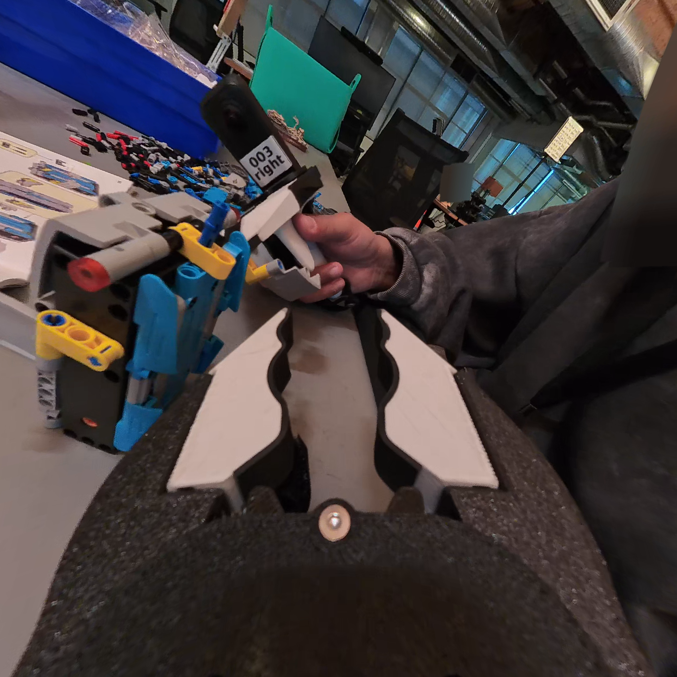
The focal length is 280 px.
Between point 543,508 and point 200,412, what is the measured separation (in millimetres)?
84

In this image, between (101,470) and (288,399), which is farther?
(288,399)

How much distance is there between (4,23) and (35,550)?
1.919 feet

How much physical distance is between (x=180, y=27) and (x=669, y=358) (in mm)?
3883

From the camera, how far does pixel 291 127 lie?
48.47 inches

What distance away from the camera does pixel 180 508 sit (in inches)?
2.25

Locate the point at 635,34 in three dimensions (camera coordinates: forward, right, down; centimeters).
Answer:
(273.5, 286.4, -293.2)

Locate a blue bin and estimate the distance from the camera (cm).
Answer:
[91,62], 36.7 cm

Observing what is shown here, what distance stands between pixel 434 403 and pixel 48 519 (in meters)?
0.16

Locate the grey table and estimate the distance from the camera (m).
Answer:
(55, 494), 0.119 m

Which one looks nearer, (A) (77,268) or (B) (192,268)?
(A) (77,268)

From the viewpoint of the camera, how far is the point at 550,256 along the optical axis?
1.059ft

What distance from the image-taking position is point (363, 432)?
229mm

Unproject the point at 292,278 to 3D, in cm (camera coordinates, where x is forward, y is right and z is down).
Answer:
(17.8, -2.9, -3.8)

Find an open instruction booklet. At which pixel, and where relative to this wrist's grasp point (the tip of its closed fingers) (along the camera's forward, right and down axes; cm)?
[33, 190], offset (7.5, -24.5, -10.4)

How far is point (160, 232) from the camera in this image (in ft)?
0.31

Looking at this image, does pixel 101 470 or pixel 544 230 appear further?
pixel 544 230

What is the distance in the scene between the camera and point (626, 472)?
8.33 inches

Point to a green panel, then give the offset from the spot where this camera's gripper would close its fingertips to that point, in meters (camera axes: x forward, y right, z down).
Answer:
[300, 95], offset (1.038, -0.159, -1.004)

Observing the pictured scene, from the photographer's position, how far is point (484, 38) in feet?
14.28

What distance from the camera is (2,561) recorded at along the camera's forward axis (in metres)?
0.10
